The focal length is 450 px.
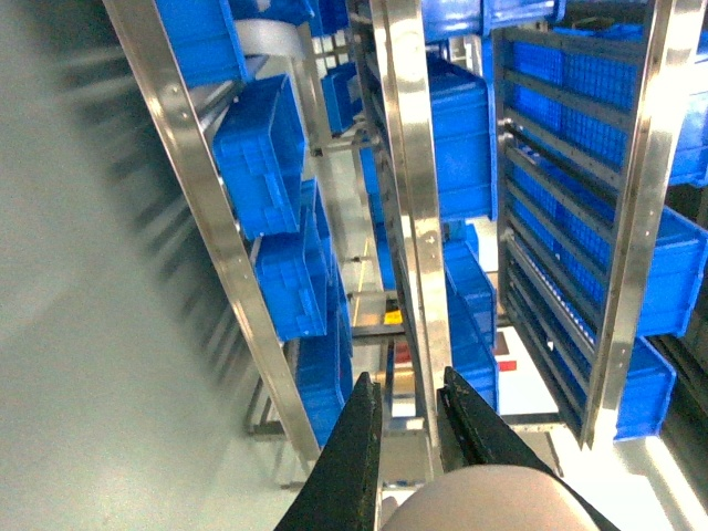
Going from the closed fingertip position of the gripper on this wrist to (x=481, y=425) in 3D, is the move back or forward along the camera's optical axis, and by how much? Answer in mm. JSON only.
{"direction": "back", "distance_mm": 23}

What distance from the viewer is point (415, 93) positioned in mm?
898

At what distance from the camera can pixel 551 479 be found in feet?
0.212

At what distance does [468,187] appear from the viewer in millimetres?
1325

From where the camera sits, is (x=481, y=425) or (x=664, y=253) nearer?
(x=481, y=425)

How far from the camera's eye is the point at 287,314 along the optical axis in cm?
138.2

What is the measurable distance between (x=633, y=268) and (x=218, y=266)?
110.5cm

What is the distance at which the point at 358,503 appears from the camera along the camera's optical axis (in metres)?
0.061

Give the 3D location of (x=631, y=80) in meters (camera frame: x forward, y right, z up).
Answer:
(0.986, 0.599, 0.442)

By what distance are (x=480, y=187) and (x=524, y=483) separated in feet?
4.454

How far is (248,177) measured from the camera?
3.680ft

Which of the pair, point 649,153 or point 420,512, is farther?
point 649,153

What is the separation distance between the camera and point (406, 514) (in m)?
0.067

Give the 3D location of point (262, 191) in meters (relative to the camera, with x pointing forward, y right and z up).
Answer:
(1.144, -0.263, 0.218)

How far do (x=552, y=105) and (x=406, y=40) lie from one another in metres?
1.002

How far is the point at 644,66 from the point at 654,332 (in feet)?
2.653

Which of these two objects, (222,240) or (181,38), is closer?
(181,38)

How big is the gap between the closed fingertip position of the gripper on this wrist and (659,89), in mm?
1071

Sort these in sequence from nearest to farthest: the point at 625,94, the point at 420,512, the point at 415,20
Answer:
the point at 420,512 → the point at 415,20 → the point at 625,94

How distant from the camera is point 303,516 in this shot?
60mm

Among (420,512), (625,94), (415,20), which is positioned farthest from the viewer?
(625,94)

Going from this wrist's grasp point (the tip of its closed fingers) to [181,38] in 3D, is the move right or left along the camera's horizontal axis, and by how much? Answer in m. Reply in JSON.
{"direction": "left", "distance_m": 0.402}

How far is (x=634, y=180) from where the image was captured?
1030 mm

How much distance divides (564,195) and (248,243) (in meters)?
1.066

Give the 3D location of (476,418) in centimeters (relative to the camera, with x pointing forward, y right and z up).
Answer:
(7.9, 2.0, -2.6)

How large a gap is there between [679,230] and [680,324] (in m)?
0.388

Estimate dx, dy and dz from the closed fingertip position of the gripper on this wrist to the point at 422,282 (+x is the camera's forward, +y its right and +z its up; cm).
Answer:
(102.1, 13.7, 0.7)
